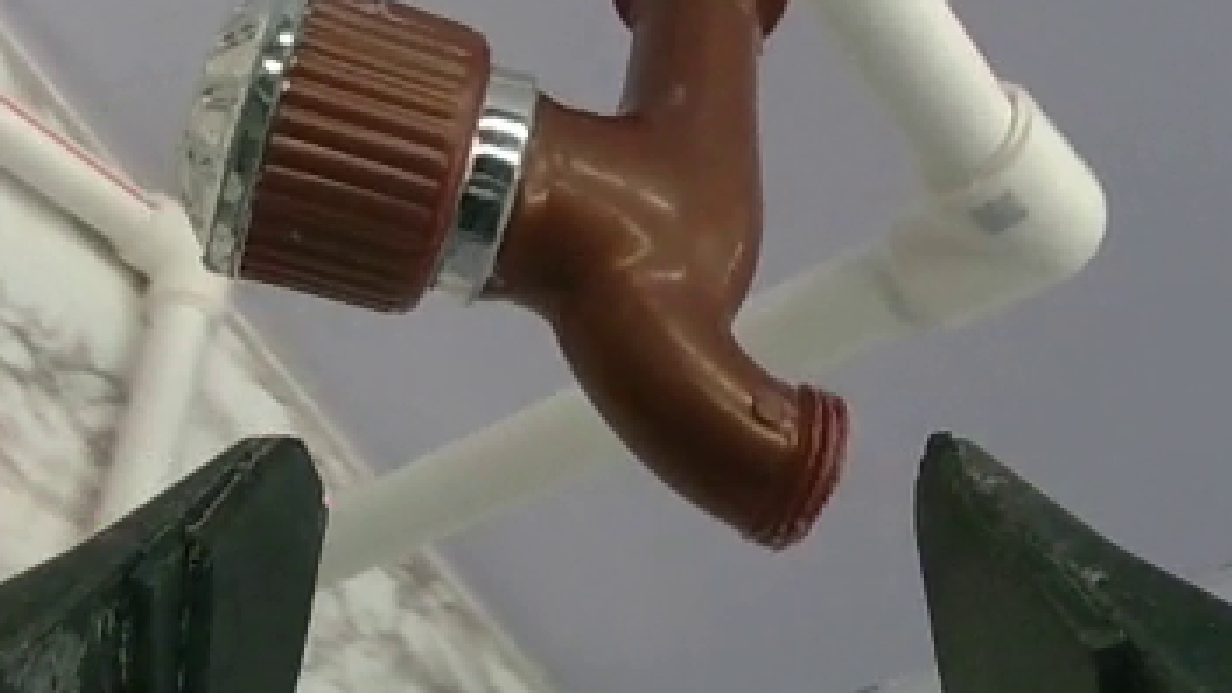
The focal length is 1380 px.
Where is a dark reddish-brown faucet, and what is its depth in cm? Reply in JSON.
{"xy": [362, 162], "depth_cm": 15.0}
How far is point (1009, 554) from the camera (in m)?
0.107
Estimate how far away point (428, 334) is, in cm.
65.0
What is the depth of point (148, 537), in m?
0.111
